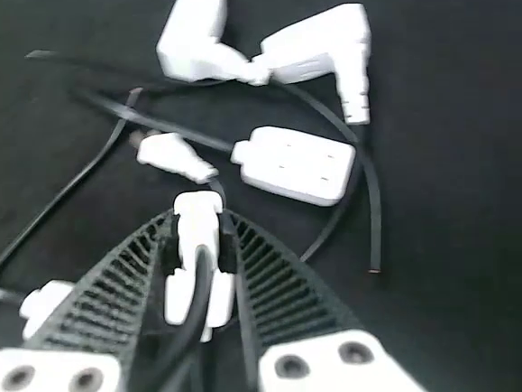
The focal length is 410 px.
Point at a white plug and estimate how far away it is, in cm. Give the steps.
Pixel: (286, 162)
Opposite edges: (234, 148), (347, 178)
Span in pixels = sqrt((347 - 234)**2 + (178 - 148)**2) = 117 px
True span ~ 5.9 cm
Depth = focal length * true span / span in pixels = 410 * 5.9 / 117 = 20.7 cm
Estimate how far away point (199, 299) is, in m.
0.109
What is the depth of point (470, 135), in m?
0.211
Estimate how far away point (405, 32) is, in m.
0.233
